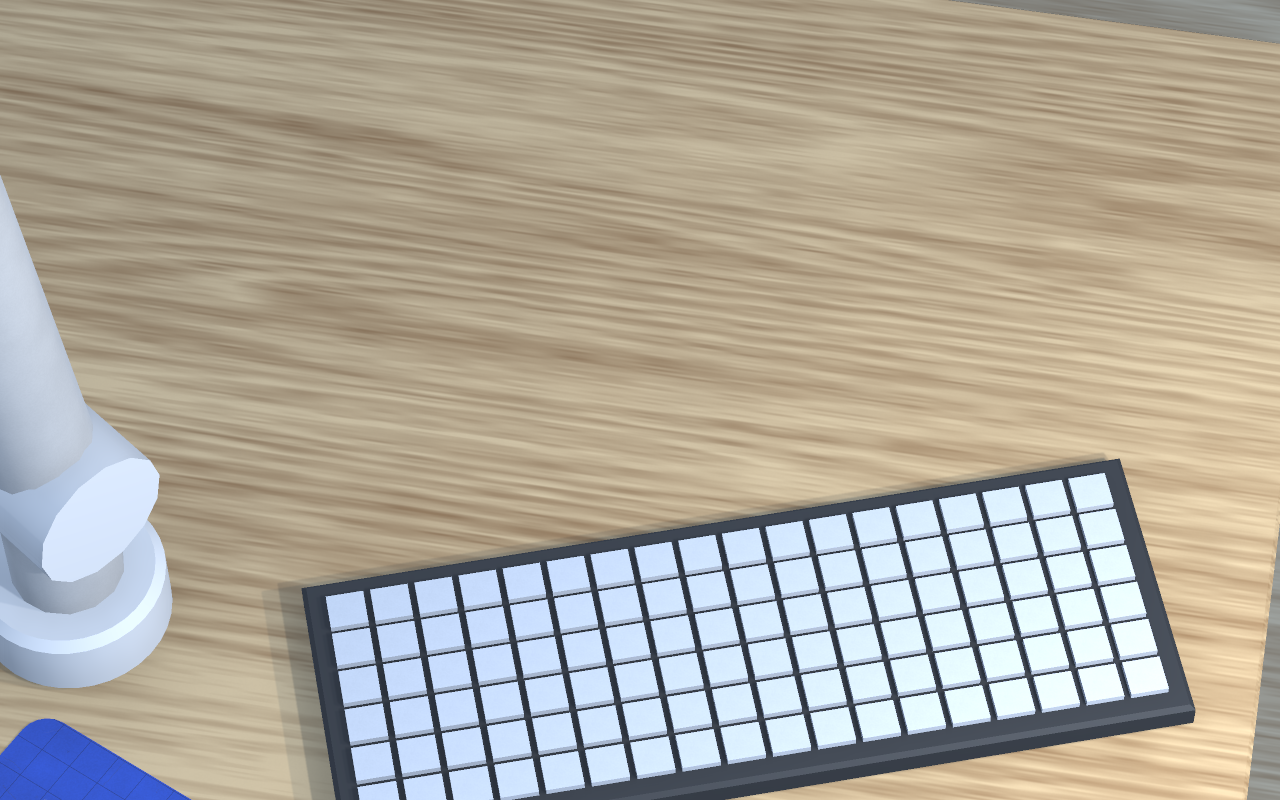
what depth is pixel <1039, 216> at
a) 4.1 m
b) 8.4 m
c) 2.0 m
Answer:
c
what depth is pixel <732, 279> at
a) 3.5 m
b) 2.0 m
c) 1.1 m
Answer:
b
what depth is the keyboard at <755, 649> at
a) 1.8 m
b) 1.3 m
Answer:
a
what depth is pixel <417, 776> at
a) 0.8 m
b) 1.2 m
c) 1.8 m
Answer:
c
